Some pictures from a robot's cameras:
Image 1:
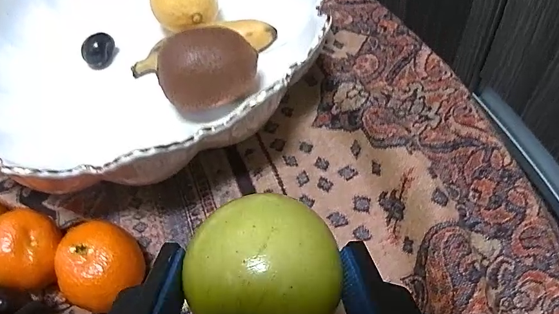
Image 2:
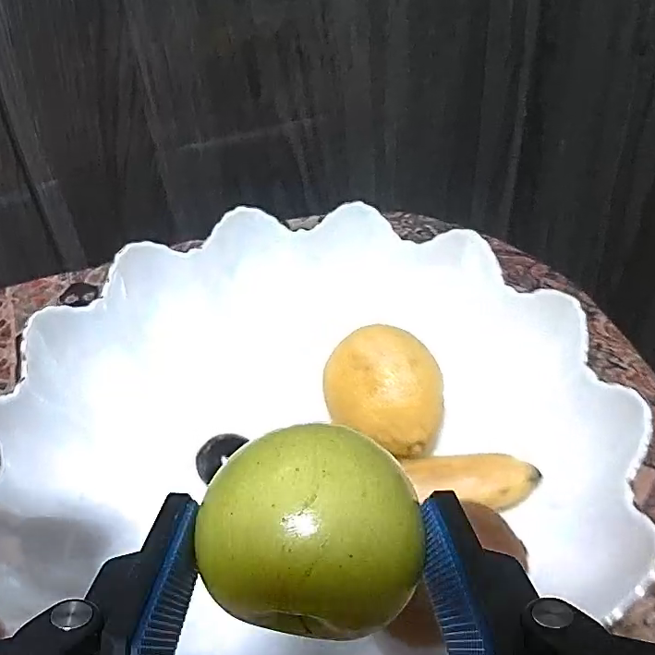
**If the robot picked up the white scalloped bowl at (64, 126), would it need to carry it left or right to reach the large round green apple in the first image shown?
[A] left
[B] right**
B

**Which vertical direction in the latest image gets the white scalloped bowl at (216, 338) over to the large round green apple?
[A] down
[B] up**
A

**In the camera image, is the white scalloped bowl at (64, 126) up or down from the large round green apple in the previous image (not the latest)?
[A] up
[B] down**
A

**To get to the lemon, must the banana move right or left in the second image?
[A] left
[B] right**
A

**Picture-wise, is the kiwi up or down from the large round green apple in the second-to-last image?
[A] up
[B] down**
A

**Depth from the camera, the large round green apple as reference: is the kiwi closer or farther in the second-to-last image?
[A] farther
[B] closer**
A

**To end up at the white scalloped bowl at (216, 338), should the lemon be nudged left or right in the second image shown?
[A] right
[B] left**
B

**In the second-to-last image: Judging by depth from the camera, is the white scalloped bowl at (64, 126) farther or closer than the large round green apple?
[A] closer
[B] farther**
B

